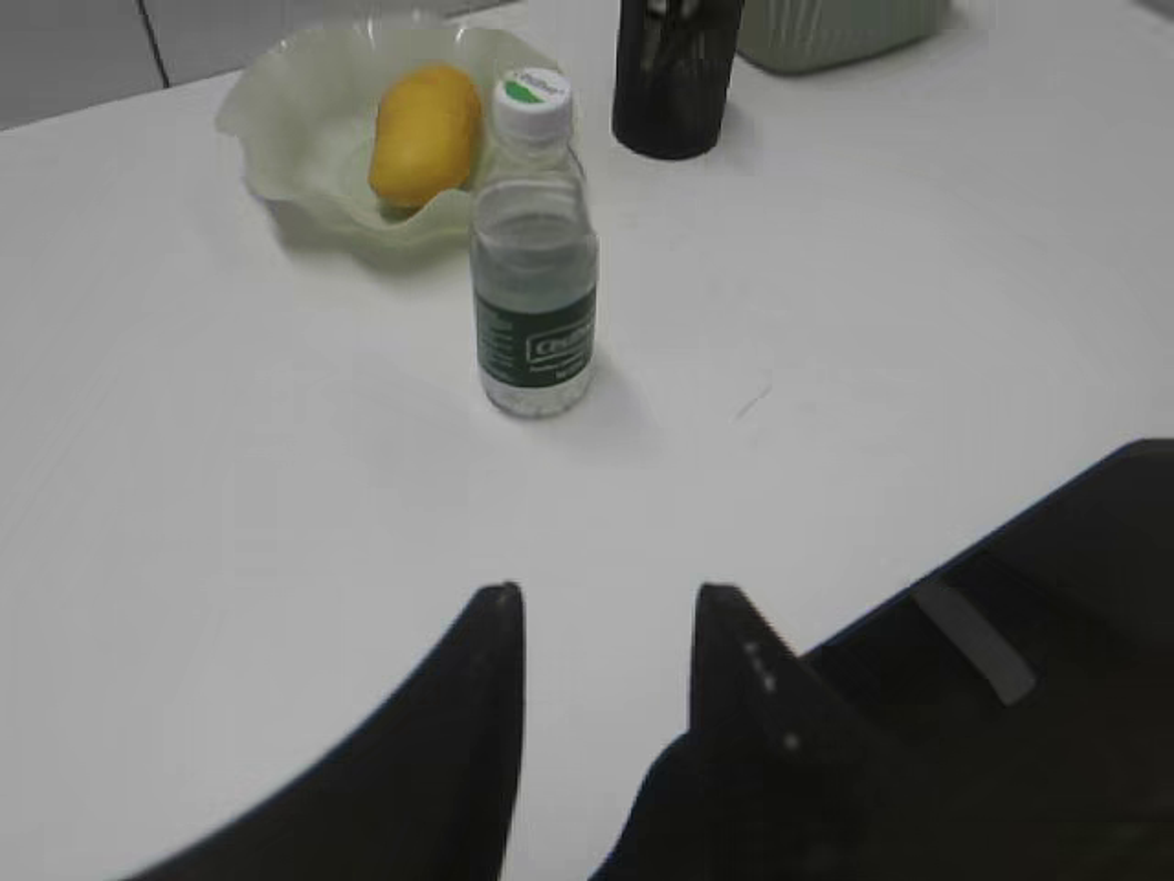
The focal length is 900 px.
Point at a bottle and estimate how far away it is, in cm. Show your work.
Pixel: (536, 246)
Endpoints: (472, 242), (597, 242)
Size in the image = 597 - 472 = 125 px
Physical size: about 5.5 cm
Distance from the camera = focal length * physical size / size in the image = 900 * 5.5 / 125 = 39.6 cm
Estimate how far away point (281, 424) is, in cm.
45.6
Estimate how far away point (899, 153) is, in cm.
63.6
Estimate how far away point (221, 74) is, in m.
0.665
